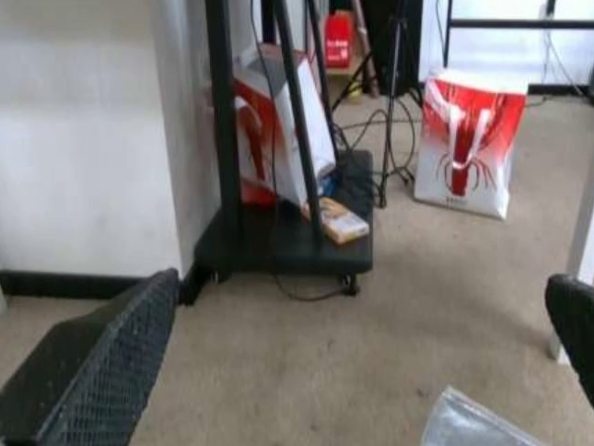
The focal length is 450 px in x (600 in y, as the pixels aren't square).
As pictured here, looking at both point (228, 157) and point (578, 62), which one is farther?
point (578, 62)

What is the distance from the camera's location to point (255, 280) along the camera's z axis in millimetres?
1120

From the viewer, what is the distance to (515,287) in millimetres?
1076

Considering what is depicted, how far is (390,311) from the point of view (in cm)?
101.1

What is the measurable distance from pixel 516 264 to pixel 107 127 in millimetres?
1019

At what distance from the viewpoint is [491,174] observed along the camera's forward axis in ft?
4.41

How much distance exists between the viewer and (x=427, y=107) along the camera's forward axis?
1.41 meters

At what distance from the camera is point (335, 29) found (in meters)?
2.45

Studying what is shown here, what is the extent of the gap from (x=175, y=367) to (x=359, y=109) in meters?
1.74

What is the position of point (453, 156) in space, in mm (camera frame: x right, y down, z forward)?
(481, -152, 1366)

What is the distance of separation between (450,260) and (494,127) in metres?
0.35

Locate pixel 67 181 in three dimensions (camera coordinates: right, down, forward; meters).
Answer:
(-0.489, -0.066, 0.995)

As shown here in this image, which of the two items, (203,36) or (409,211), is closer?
(203,36)

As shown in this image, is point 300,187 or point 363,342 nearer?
point 363,342

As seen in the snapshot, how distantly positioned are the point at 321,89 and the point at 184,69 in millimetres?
418

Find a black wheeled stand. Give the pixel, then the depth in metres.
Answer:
(283, 243), 1.106 metres

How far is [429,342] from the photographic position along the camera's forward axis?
3.033ft

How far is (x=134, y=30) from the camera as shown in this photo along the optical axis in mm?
882
